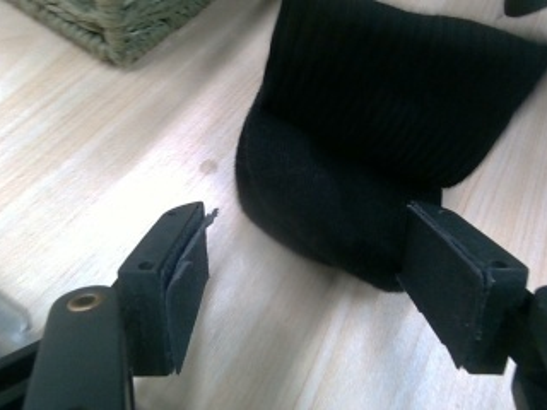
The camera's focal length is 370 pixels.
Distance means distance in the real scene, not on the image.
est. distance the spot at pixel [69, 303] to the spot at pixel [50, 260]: 5.3 cm.
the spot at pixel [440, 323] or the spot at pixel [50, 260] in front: The spot at pixel [440, 323].
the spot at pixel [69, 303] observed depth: 6.2 cm.
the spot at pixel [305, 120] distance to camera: 11.6 cm.
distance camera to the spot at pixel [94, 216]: 11.5 cm.
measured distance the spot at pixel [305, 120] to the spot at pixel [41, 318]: 9.4 cm.
